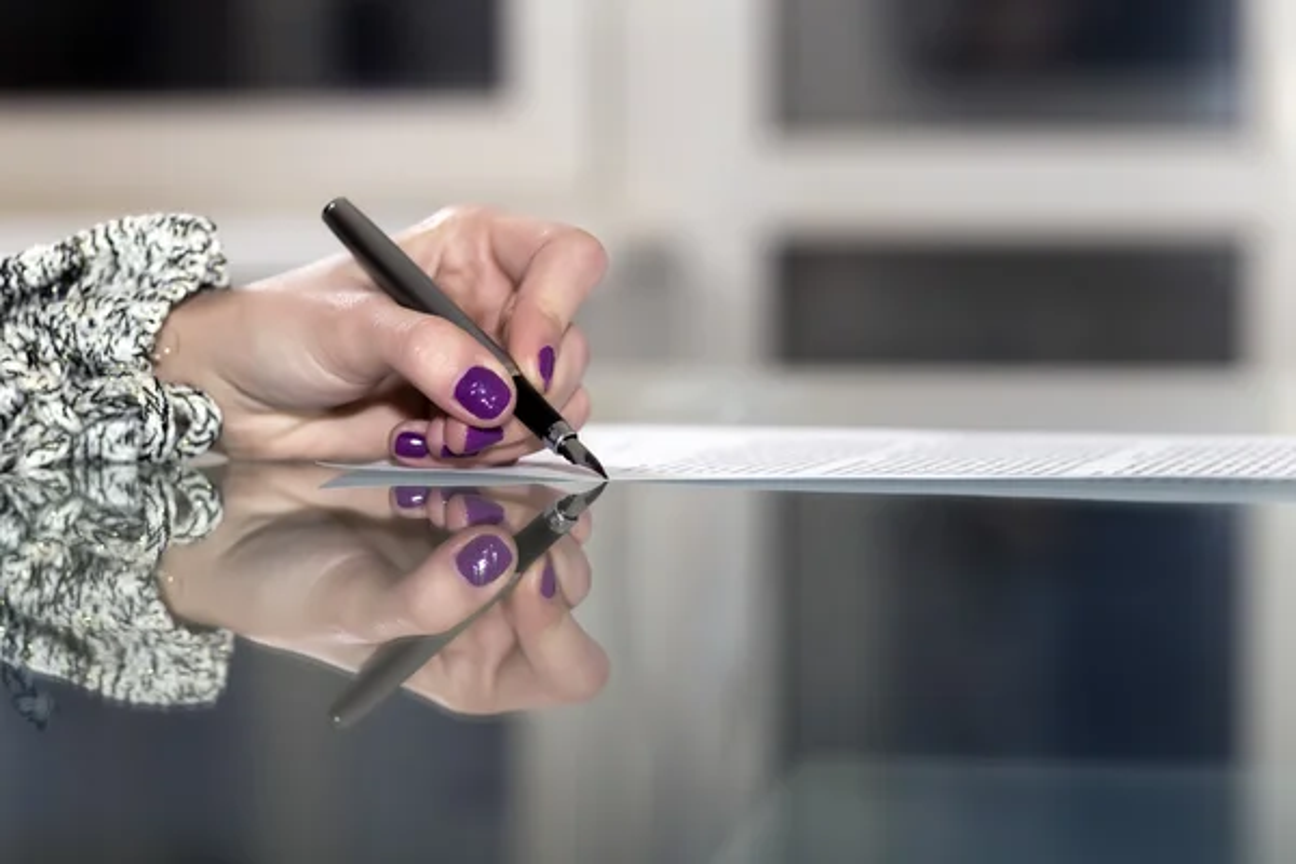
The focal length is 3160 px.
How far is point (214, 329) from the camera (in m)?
1.035
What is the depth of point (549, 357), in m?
0.996
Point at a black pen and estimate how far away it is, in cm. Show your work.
Position in the image: (443, 305)
Edge pixels: (329, 201), (605, 478)
Size in pixels = sqrt((605 - 329)**2 + (478 - 201)**2) = 391 px
Actual size ~ 12.3 cm
Depth = focal length * actual size / size in pixels = 3160 * 12.3 / 391 = 99.4 cm
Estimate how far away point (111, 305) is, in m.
1.042
